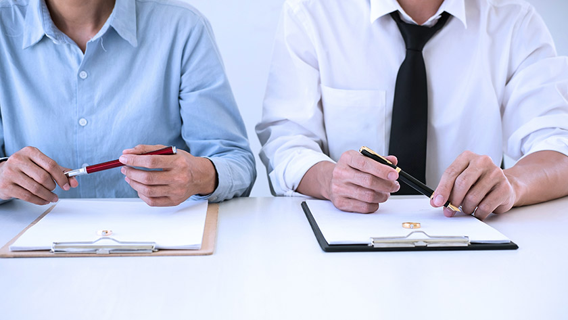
**how big is the metal clipboard clip at x=103, y=246 lengthwise
(Unit: inches) Leave out the unit.**
4.3

**What's the real length of the black pen with gold trim at x=405, y=176, longest dimension (inches)? Leave out the unit.**
5.6

**Using depth, how far is the rolled-up sleeve at x=292, y=106 from the white paper at x=395, y=220 (inches)? Leave out the unit.**
13.5

